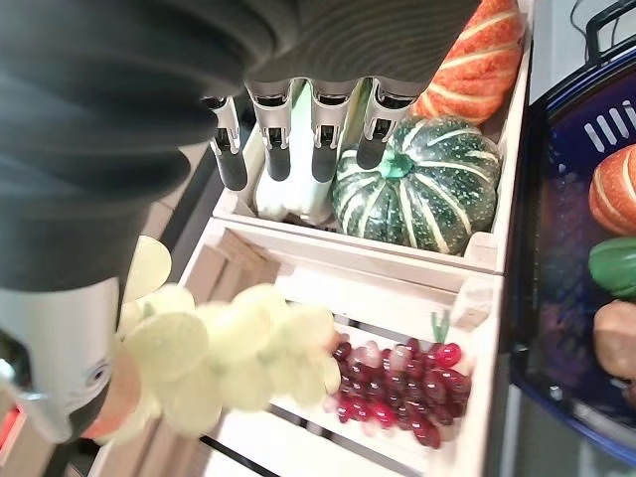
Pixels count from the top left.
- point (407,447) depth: 38.5 cm
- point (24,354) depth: 6.2 cm
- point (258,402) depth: 12.3 cm
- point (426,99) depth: 45.4 cm
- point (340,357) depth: 41.4 cm
